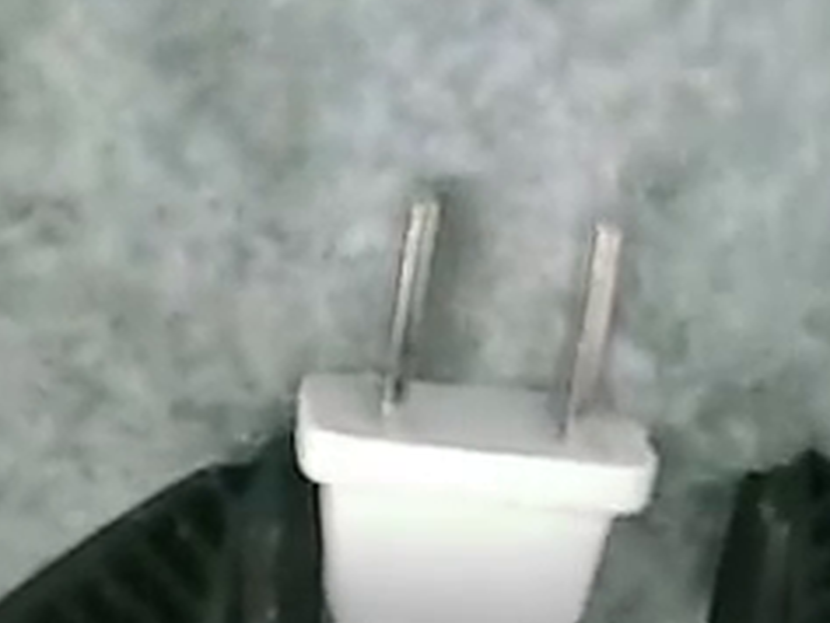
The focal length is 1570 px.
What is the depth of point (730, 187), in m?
0.114
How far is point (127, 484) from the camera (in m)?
0.119
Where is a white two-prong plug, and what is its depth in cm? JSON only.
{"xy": [471, 502], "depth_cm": 11.2}
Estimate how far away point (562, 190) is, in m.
0.113
